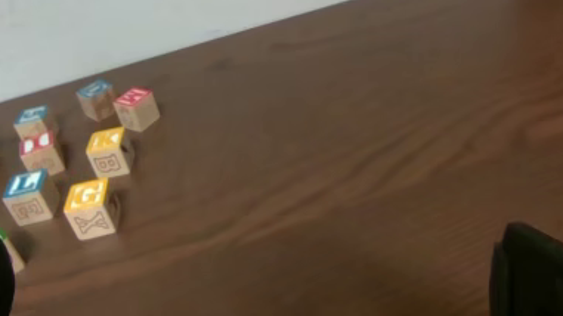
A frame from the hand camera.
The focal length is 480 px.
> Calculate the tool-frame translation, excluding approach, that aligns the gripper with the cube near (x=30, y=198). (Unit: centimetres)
The gripper should go 16.7 cm to the left and 15.1 cm down.
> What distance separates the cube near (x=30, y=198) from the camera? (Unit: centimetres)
Its depth is about 37.0 cm.
